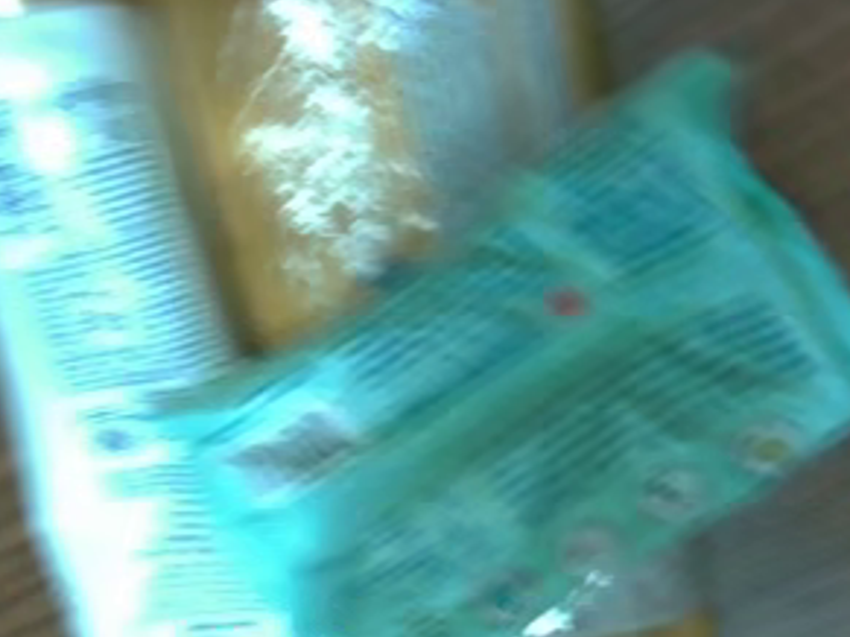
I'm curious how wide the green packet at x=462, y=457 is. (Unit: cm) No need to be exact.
Something like 7 cm.
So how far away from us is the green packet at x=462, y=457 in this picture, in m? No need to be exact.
The green packet at x=462, y=457 sits about 0.18 m away.
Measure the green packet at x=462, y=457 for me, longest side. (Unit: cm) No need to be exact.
close to 12 cm
